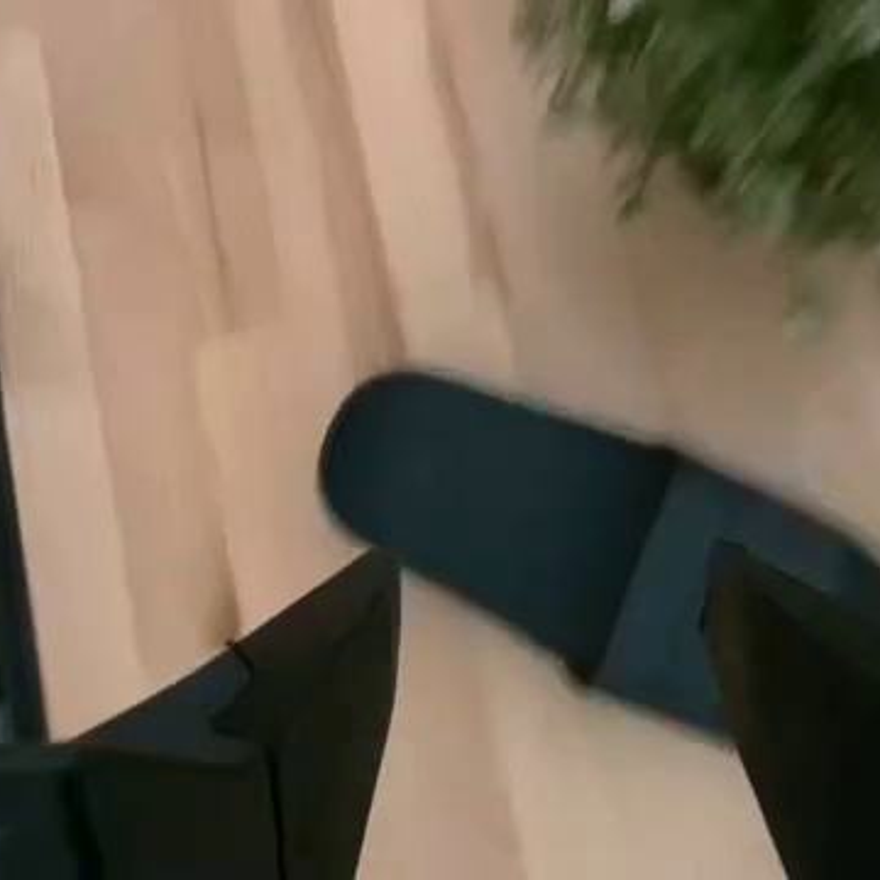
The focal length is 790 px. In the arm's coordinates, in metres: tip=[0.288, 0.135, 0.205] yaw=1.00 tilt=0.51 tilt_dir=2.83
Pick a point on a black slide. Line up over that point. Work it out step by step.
Black slide: at (553, 517)
Spot straight below the gripper: (574, 562)
Gap right in the image ~ -0.008 m
Gap up in the image ~ 0.016 m
Image right, in the arm's axes = (cos(yaw), sin(yaw)) = (cos(1.00), sin(1.00)) = (0.540, 0.841)
Image up, in the arm's axes = (-sin(yaw), cos(yaw)) = (-0.841, 0.540)
Move = gap right * image right + gap up * image up = -0.008 * (0.540, 0.841) + 0.016 * (-0.841, 0.540) = (-0.018, 0.002) m
Target = tip + move = (0.288, 0.135) + (-0.018, 0.002) = (0.270, 0.137) m
Length of the move = sqrt((-0.018)**2 + 0.002**2) = 0.018 m
Lined up before moving (within 0.02 m)? 0.018 < 0.02, so yes
